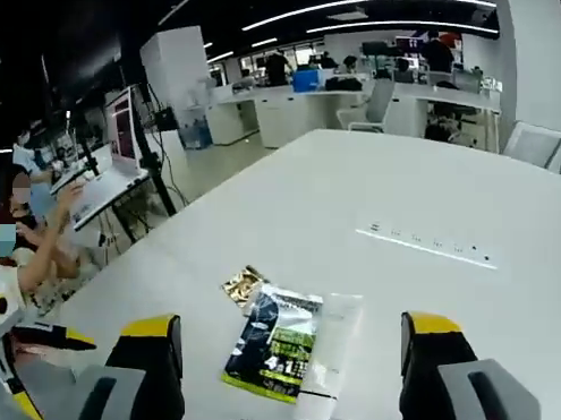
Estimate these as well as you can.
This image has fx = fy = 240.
- distance from camera to the white tube at <328, 360> (mm): 223
- pixel <456, 224> camera depth (mm): 380
- far object pixel <194, 273> vs pixel <282, 122>: pixel <282, 122>
- sensor-to-pixel <94, 204> distance (mm): 508
- sensor-to-pixel <449, 83> distance (mm): 2270
- distance camera to pixel <479, 136> (mm): 2469
- depth at pixel <116, 323> (mm): 333
- pixel <194, 273> → the white tube at <328, 360> length (mm): 296
